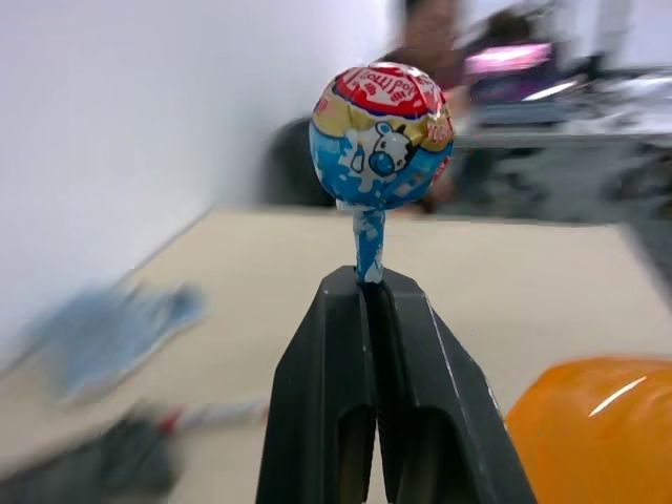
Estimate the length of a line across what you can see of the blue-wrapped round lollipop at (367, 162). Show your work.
Actual size ≈ 2.8 cm
Edge pixels: (309, 130), (423, 194)
Size in the image = √((423 - 309)² + (194 - 130)²) = 131 px
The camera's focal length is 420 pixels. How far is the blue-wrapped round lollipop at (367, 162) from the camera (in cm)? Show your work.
Distance = focal length × actual size / size in the image = 420 × 2.8 / 131 = 9.0 cm
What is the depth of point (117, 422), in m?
0.438
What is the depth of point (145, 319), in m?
0.551
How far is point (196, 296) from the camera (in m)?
0.646
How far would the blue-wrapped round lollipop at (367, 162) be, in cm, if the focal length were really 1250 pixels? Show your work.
Distance = focal length × actual size / size in the image = 1250 × 2.8 / 131 = 26.7 cm
